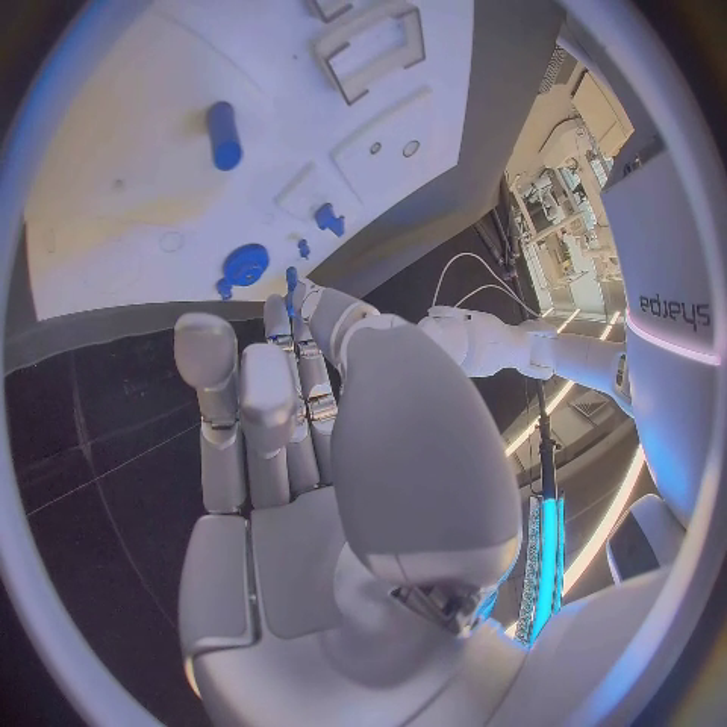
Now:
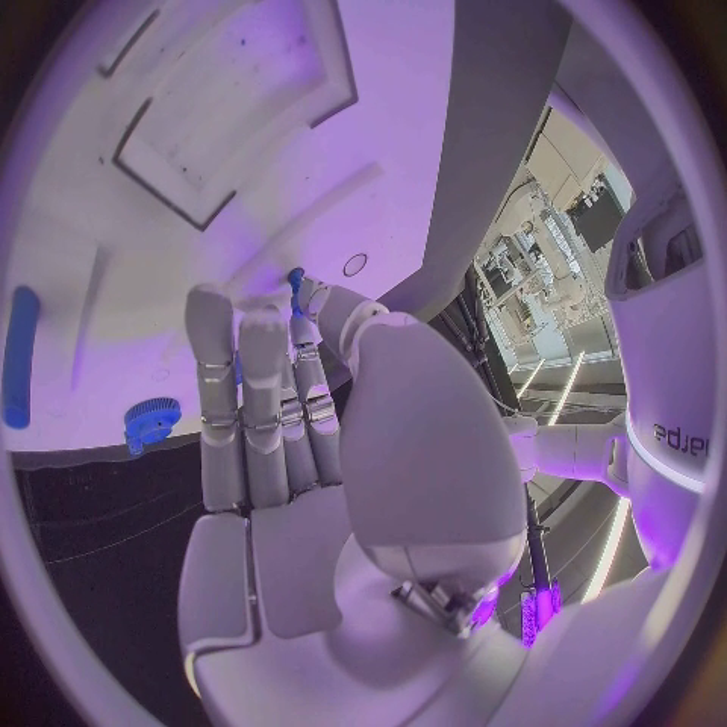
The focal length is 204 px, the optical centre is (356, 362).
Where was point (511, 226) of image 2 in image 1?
[555, 159]
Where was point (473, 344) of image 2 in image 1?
[504, 258]
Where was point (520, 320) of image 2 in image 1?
[558, 261]
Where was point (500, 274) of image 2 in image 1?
[542, 209]
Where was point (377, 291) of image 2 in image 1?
[423, 178]
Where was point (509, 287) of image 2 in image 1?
[550, 223]
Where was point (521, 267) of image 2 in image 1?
[565, 206]
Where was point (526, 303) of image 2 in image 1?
[565, 244]
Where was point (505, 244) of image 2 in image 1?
[548, 178]
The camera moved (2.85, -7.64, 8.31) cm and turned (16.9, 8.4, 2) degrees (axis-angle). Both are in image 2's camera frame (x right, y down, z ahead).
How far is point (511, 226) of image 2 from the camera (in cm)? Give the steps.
In image 1: (555, 159)
Lens distortion: too large to triangulate
Estimated depth: about 176.6 cm
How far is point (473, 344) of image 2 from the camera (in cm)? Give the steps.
In image 1: (504, 258)
Lens distortion: too large to triangulate
Estimated depth: about 64.1 cm
